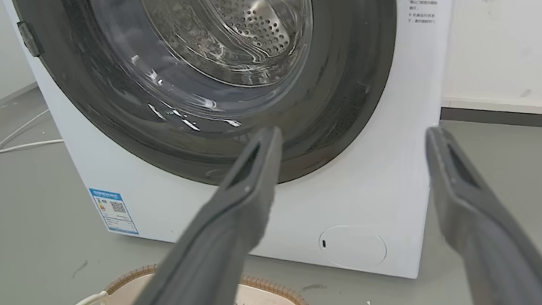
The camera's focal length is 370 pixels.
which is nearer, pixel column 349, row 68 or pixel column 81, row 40 Pretty sure it's pixel column 349, row 68.
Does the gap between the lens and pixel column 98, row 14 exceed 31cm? Yes
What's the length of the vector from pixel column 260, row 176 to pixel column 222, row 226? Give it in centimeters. Close to 1.7cm.
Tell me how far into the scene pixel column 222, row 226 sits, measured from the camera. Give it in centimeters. Its depth is about 8.5cm.
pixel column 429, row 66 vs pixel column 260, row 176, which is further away It would be pixel column 429, row 66.
